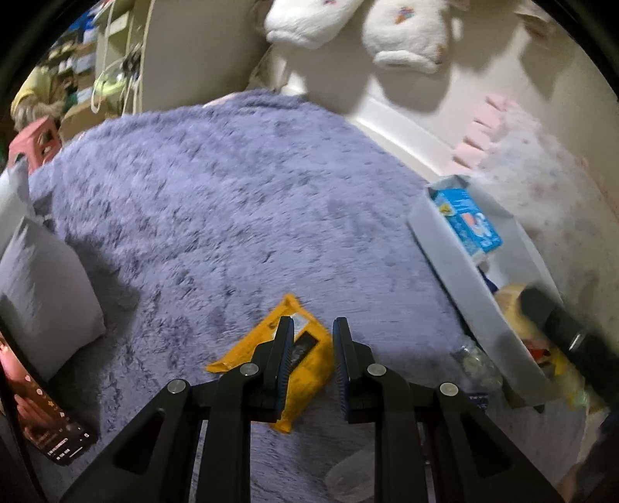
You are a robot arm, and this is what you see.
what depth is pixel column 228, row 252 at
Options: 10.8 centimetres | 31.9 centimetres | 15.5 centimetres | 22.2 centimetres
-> 22.2 centimetres
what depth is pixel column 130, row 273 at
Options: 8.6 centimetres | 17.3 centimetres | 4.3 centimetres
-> 17.3 centimetres
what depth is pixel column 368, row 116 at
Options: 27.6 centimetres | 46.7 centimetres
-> 46.7 centimetres
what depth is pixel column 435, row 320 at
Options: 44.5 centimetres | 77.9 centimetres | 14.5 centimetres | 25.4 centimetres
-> 25.4 centimetres
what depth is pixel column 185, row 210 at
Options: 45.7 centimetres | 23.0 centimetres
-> 23.0 centimetres
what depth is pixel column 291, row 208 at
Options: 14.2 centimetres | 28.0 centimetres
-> 28.0 centimetres
